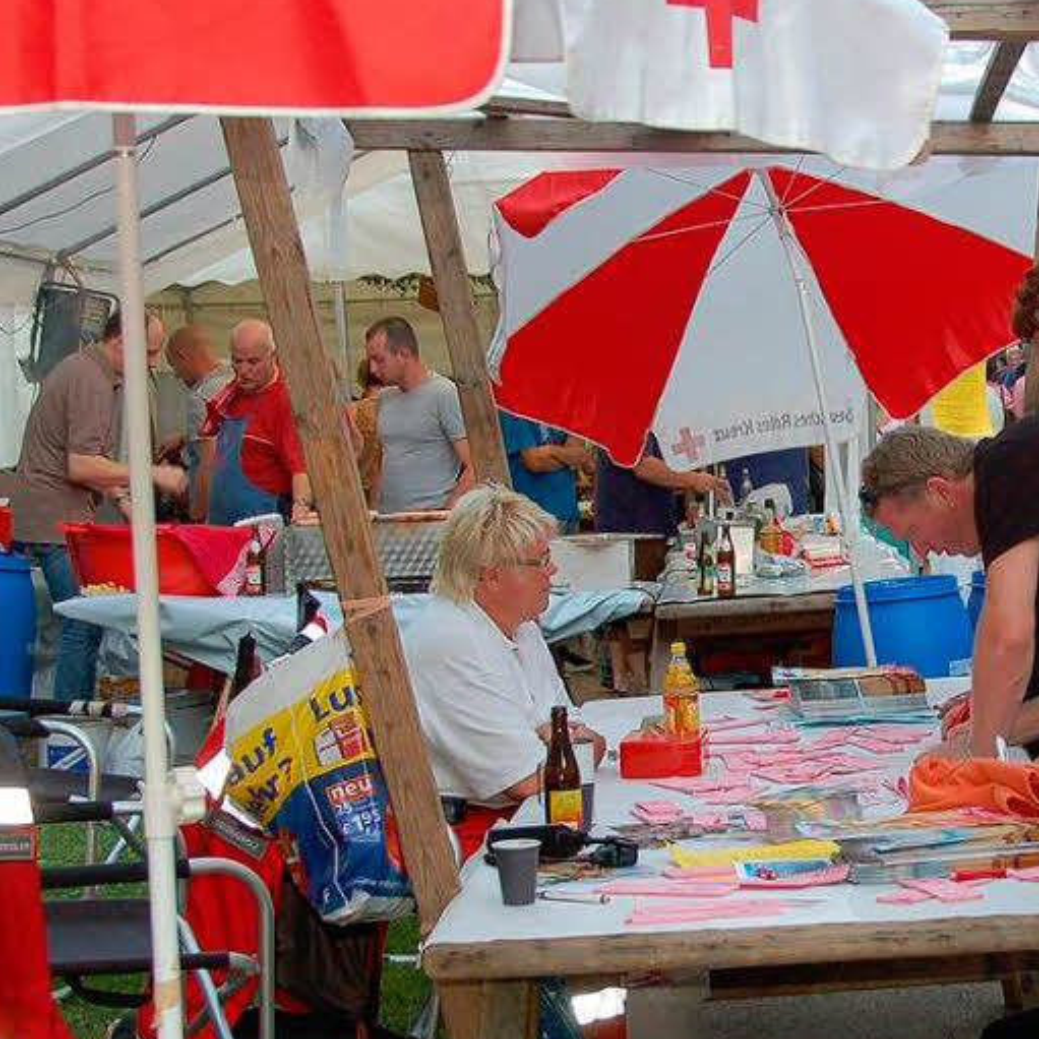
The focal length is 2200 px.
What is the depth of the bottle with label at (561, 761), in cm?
451.4
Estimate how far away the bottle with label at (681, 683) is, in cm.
520.7
